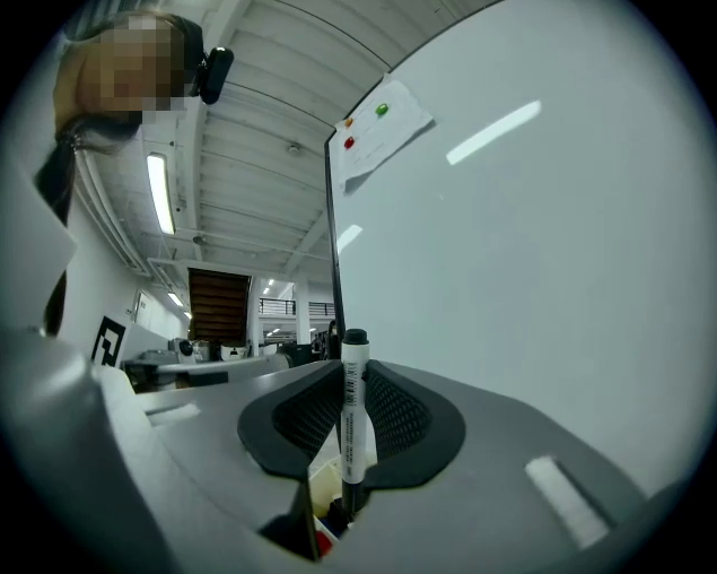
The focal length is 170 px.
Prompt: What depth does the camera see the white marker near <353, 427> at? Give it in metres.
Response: Judging by eye, the white marker near <353, 427> is 0.10 meters from the camera.

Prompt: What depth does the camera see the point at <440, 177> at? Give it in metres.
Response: Judging by eye, the point at <440, 177> is 0.15 meters from the camera.

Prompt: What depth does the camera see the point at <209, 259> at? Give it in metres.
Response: Judging by eye, the point at <209, 259> is 2.35 meters from the camera.

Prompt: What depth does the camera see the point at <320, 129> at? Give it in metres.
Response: Judging by eye, the point at <320, 129> is 1.13 meters from the camera.

